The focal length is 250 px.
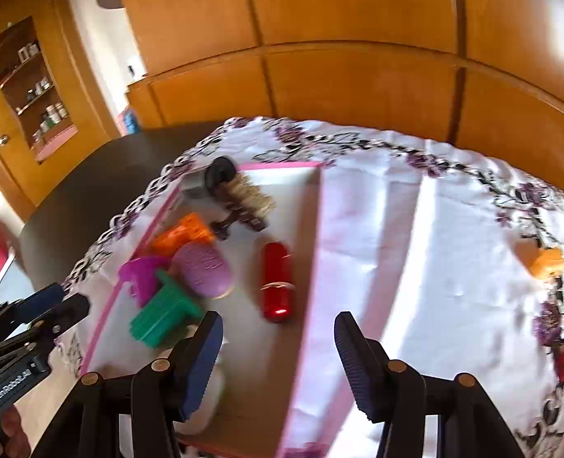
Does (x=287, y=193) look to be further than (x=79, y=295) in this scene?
Yes

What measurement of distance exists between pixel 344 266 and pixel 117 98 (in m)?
1.949

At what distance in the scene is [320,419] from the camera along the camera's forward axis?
13.8 centimetres

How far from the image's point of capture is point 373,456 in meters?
0.110

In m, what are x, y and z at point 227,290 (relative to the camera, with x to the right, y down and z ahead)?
(-0.046, 0.051, 0.203)

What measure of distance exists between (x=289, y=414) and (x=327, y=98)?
511 mm

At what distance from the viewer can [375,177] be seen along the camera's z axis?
31.2cm

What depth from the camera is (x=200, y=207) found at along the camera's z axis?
316 millimetres

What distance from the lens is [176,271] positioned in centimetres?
21.6

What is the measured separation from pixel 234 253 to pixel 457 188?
301mm

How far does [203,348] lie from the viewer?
85 millimetres

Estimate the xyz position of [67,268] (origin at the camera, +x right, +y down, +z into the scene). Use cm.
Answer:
(-35.1, 5.7, 30.0)

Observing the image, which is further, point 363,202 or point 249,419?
point 363,202

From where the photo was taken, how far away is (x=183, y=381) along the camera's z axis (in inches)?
2.55

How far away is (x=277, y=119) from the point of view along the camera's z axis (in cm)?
48.4

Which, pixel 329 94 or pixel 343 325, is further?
pixel 329 94

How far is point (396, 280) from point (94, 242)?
1.405 feet
